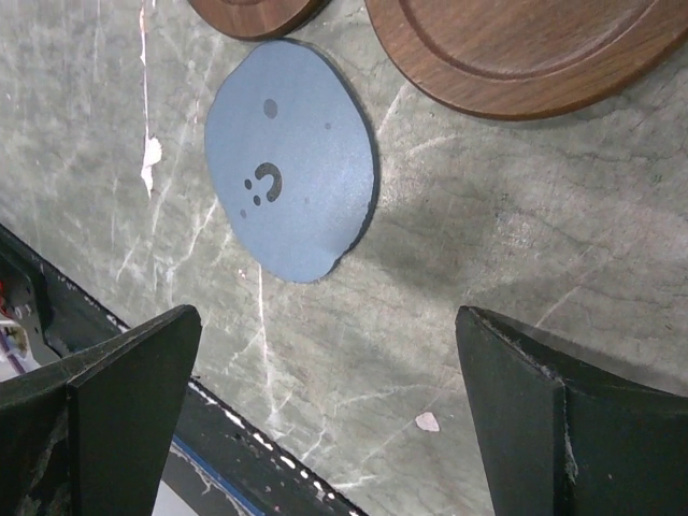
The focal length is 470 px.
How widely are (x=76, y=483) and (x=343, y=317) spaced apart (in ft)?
0.38

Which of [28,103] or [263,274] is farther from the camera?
[28,103]

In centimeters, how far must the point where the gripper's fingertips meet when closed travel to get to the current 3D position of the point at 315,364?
6.4

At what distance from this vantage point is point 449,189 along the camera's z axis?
14.3 cm

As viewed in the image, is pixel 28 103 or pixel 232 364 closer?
pixel 232 364

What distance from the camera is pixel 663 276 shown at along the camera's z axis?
0.382 ft

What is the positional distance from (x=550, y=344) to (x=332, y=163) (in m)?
0.09

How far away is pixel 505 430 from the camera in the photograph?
0.10m

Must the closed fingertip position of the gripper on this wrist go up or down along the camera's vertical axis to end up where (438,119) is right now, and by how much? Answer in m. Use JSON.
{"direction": "up", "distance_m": 0.059}

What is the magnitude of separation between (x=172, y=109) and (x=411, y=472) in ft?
0.61

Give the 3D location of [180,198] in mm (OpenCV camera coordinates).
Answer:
(-79, -29, 225)

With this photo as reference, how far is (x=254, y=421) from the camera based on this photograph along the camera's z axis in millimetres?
251

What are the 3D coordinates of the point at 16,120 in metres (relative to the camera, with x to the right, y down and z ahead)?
(-0.216, -0.091, 0.305)

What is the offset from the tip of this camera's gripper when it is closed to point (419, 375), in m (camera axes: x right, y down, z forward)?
(0.034, 0.026, 0.024)

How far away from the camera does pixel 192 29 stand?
0.605 feet

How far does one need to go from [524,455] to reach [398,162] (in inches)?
3.64

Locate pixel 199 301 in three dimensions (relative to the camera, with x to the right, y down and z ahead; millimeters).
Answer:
(-76, 23, 245)

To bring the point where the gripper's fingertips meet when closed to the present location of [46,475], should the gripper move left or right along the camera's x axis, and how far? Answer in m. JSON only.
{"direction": "left", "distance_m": 0.042}

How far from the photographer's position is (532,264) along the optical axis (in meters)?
0.14

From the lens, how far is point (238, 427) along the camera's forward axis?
261 millimetres

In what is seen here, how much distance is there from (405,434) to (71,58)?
0.25 m

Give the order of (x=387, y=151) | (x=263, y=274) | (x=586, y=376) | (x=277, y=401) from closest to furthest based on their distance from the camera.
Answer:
1. (x=586, y=376)
2. (x=387, y=151)
3. (x=263, y=274)
4. (x=277, y=401)

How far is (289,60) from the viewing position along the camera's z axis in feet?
0.52

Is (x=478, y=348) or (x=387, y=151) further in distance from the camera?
(x=387, y=151)

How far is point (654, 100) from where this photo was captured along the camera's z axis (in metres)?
0.11

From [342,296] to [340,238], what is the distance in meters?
0.03

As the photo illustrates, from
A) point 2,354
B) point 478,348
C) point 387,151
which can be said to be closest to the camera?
point 478,348
